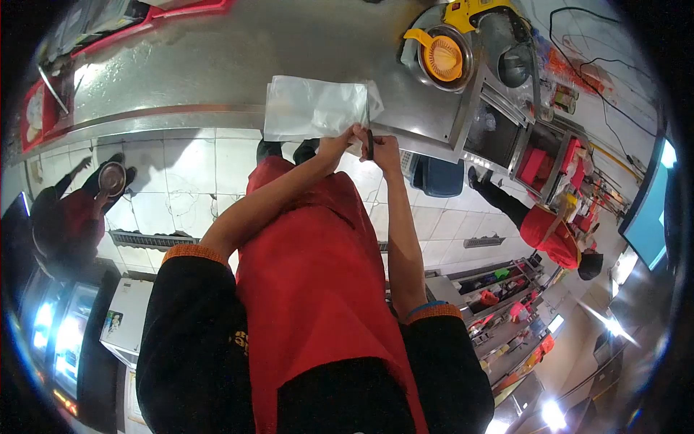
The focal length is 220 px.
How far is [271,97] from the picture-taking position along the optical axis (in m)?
0.456

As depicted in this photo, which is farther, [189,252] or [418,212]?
[418,212]

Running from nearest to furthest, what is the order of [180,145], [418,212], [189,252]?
[189,252], [180,145], [418,212]

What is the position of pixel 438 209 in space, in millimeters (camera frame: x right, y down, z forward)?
(943, -87, 2060)

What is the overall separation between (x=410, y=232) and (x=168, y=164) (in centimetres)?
154.4

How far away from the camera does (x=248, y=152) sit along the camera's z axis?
4.084 ft

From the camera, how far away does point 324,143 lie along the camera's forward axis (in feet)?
1.555

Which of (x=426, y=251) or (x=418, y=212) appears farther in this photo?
(x=426, y=251)

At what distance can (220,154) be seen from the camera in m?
1.229

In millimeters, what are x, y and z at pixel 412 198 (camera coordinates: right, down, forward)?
(614, -174, 1884)

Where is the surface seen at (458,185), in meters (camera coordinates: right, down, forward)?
(0.702, -0.195, 1.212)

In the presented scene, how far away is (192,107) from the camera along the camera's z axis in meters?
0.406

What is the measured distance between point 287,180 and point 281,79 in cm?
25.8

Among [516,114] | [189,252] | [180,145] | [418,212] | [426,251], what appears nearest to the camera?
[189,252]

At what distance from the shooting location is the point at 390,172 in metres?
0.468

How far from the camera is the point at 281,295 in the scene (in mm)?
241

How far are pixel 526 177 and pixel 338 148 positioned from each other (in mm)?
1796

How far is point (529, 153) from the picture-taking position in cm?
127.2

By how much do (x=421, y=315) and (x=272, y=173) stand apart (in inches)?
18.03

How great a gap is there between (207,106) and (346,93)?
13.57 inches

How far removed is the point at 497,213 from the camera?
7.919ft

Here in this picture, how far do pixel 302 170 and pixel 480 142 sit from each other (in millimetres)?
1006
